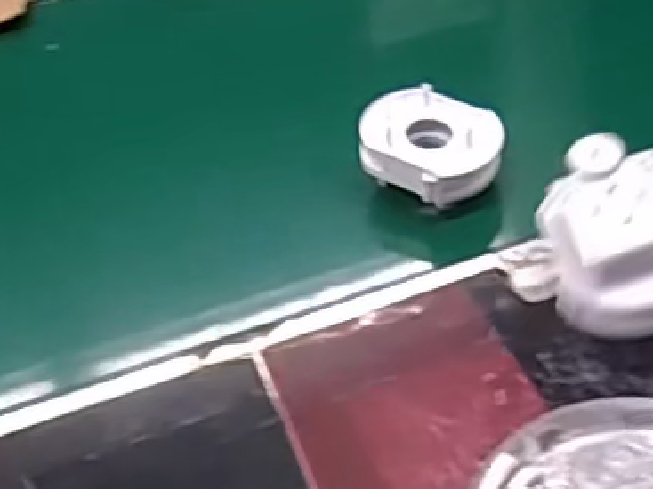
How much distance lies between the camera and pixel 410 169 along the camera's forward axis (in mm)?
505

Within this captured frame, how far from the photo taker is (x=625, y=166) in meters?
0.390

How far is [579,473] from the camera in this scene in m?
0.391

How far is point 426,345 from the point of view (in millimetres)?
449

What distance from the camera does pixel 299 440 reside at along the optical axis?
421mm

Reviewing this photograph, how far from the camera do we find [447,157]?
502 millimetres

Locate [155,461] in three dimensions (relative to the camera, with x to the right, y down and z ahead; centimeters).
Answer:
(-6.9, 8.9, 42.6)

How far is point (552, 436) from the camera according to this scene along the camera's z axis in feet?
1.317

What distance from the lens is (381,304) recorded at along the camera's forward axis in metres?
0.476

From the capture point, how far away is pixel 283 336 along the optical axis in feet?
1.531
